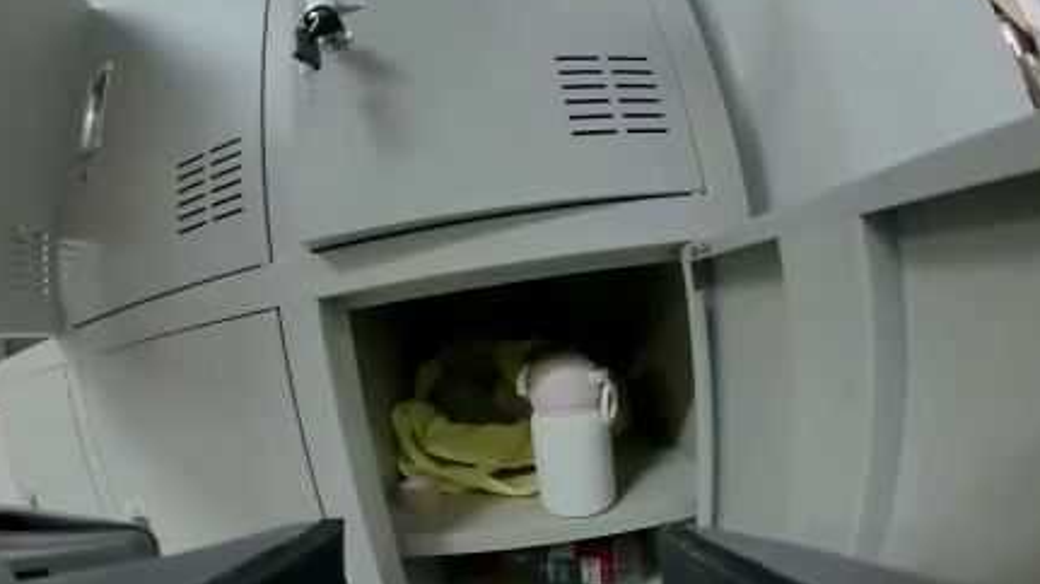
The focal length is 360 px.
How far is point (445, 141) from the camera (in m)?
0.198
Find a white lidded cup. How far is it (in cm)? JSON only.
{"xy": [573, 440], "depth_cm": 28.9}
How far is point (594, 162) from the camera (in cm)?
20.4
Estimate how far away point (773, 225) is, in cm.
12.5
